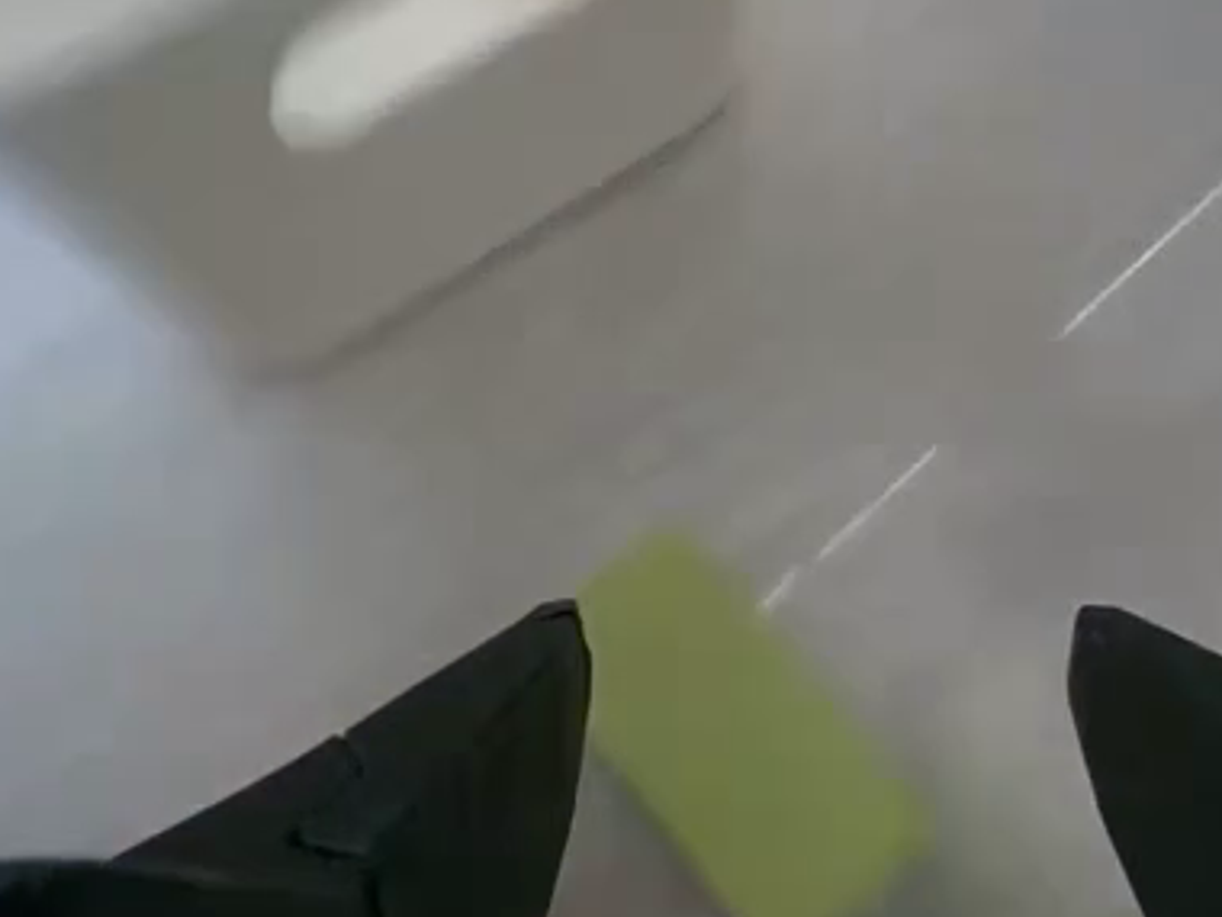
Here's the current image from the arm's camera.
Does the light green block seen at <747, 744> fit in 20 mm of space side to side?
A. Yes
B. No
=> B
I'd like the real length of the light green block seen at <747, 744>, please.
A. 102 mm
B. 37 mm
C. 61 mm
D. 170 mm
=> C
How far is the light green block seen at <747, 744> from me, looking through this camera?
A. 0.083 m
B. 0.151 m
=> B
